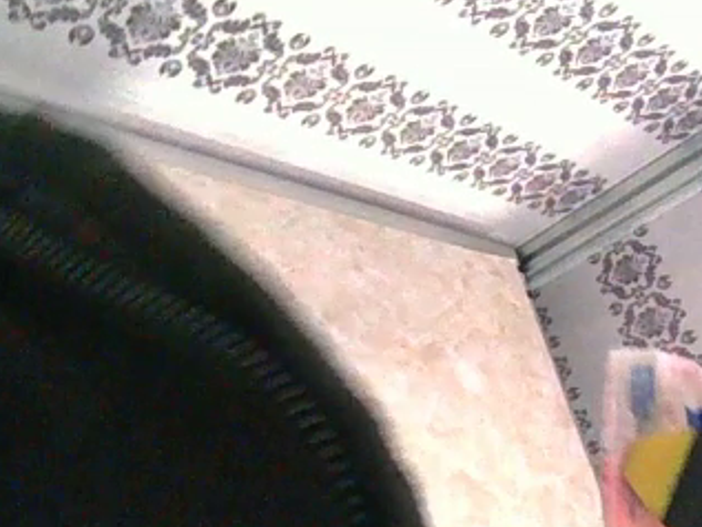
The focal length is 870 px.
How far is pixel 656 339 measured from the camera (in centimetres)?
83.2

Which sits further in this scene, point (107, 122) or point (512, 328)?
point (512, 328)

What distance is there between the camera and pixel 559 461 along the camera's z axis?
72.8cm

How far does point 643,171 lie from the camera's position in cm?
84.2

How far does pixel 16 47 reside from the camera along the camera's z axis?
20.05 inches

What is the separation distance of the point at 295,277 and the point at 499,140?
0.767ft

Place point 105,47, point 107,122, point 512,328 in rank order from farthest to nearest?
point 512,328 > point 107,122 > point 105,47

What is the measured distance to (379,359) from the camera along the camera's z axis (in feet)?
2.048

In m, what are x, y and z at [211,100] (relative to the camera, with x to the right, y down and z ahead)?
(-0.090, -0.105, 0.593)

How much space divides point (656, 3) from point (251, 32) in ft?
0.952

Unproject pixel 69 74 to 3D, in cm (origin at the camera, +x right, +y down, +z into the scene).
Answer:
(-16.5, -11.0, 53.8)

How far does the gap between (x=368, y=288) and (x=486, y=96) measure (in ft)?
0.563

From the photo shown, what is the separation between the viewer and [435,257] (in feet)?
2.473

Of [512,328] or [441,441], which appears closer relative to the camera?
[441,441]

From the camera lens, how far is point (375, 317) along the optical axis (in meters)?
0.648

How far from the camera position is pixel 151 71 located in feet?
1.823

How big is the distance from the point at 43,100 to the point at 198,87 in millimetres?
94

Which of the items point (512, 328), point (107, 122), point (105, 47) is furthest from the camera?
point (512, 328)

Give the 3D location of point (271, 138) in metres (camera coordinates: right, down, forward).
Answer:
(-0.056, -0.088, 0.646)

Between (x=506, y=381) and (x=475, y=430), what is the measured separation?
0.084 m

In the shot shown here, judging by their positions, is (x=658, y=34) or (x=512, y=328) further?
(x=512, y=328)

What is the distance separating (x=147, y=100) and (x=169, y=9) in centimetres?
7.5

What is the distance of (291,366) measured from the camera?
0.069m
